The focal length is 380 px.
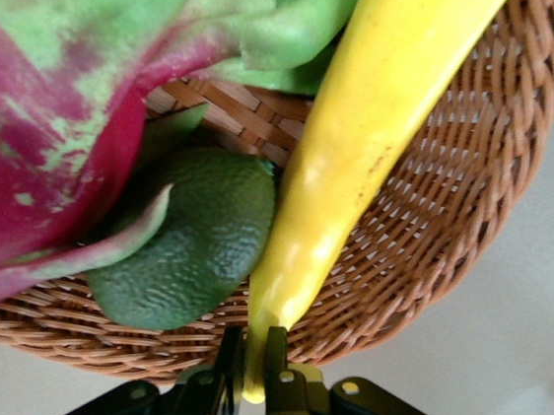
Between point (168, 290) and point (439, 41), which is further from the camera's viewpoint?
point (168, 290)

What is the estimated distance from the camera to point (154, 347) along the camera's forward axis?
17.5 cm

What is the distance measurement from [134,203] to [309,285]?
0.240 ft

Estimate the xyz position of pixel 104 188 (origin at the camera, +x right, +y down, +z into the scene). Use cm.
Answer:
(-5.1, -0.6, 11.4)

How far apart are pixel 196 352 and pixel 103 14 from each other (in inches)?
5.82

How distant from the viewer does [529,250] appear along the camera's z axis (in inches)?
9.80

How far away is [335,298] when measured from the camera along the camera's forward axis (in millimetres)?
183

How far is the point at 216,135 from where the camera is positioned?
0.18 m

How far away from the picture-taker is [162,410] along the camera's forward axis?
11.0 cm

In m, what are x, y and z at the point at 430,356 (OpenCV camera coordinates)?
(0.117, 0.113, 0.287)

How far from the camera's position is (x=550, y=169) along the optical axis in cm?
22.2

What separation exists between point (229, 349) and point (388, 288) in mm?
75

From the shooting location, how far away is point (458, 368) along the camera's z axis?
0.30 meters

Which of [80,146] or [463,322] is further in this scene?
[463,322]

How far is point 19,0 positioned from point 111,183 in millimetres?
55

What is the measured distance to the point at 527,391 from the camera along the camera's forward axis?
12.68 inches

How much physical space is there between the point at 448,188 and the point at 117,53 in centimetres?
13.1

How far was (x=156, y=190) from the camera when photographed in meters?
0.14

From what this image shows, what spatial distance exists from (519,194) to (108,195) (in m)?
0.14

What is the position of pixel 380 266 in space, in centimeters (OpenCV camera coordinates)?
(4.8, 2.7, 17.5)

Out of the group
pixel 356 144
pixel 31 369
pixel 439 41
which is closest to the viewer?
pixel 439 41

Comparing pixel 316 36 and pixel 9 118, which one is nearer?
pixel 9 118

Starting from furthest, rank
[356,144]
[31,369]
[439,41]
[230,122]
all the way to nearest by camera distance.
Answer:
[31,369], [230,122], [356,144], [439,41]
